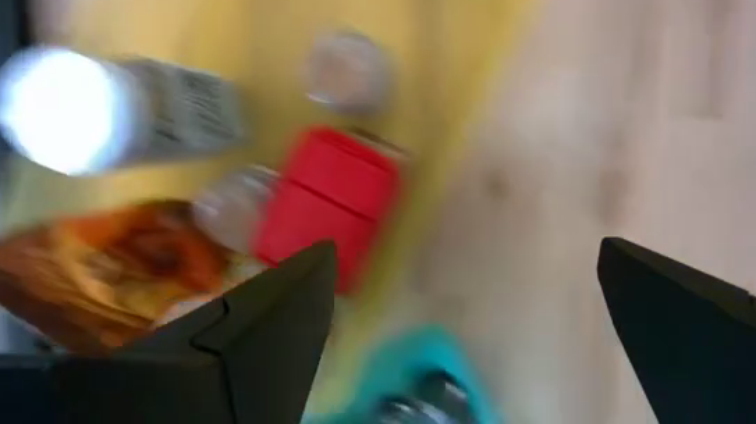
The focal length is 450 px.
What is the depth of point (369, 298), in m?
0.277
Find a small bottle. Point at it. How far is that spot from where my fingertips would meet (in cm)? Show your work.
Where the fingertips would meet: at (468, 257), depth ≈ 11.0 cm
Small bottle: at (96, 116), depth ≈ 16.2 cm
Ahead = object depth − fingertip depth = 16.2 − 11.0 = 5.2 cm
Right of the fingertips ≈ -13.0 cm
Down from the fingertips ≈ -4.2 cm
Straight-line distance = √(ahead² + right² + down²) = √(5.2² + (-13.0)² + (-4.2)²) = 14.6 cm
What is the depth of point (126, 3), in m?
0.265
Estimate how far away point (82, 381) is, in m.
0.038
